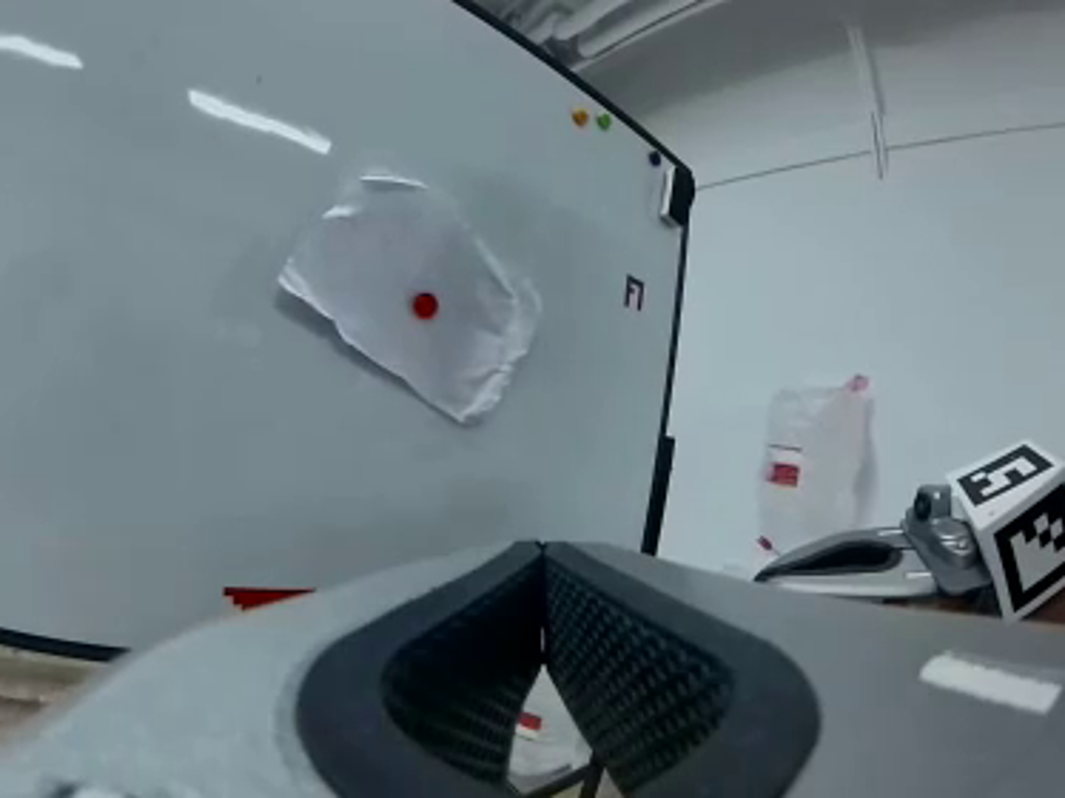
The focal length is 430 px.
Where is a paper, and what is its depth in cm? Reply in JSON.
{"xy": [465, 351], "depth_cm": 53.3}
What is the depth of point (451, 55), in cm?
53.0
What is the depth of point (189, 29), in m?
0.327
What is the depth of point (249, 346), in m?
0.387
